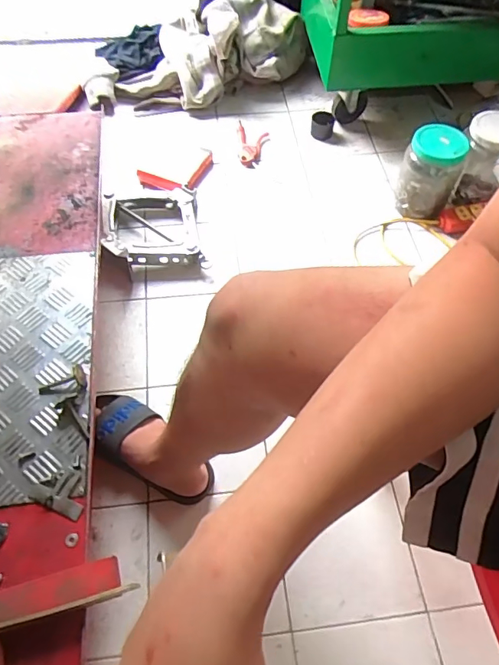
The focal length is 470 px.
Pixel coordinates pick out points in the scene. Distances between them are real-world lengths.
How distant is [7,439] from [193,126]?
885mm

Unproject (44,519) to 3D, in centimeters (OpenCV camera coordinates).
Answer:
(-24.5, 22.4, 56.0)

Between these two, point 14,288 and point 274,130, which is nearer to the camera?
point 14,288

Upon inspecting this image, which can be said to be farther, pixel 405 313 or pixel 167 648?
pixel 405 313

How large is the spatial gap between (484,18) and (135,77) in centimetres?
84.3

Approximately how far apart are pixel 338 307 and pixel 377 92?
103.8cm

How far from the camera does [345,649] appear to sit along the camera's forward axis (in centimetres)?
66.1

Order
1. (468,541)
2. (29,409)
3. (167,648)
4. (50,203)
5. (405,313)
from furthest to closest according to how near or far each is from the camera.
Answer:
(50,203)
(29,409)
(468,541)
(405,313)
(167,648)

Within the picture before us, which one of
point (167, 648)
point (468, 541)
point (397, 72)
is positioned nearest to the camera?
point (167, 648)

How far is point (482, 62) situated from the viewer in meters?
1.11

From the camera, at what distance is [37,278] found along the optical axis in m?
0.73

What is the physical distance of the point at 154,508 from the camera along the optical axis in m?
0.74

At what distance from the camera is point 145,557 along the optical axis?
2.307 ft

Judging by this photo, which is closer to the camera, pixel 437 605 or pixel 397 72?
pixel 437 605

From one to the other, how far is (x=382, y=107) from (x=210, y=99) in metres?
0.44

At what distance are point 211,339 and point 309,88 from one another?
1128mm

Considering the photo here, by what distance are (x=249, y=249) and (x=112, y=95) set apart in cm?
54.5

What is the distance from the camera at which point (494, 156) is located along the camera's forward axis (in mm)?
985

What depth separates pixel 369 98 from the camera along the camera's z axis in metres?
1.16

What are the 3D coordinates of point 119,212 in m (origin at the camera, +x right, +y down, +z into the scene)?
(-0.281, -0.259, 1.006)

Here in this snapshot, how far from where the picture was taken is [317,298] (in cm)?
32.8

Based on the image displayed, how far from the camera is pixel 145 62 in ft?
4.00

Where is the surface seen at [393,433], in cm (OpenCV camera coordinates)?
(7.2, 5.1, 23.6)
